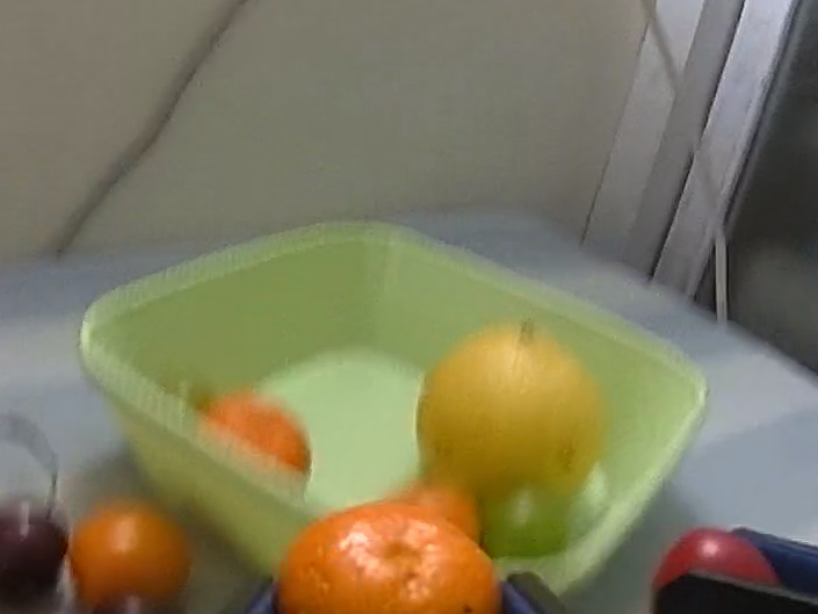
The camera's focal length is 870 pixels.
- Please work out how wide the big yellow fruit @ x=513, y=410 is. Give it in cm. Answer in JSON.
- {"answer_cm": 6}
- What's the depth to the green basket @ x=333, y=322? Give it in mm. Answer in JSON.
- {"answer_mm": 361}
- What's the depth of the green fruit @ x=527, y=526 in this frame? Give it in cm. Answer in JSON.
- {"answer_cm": 26}
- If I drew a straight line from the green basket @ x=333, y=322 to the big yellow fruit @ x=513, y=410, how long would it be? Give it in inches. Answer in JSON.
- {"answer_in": 5}
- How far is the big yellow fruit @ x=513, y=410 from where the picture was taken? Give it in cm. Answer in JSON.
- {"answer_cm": 27}
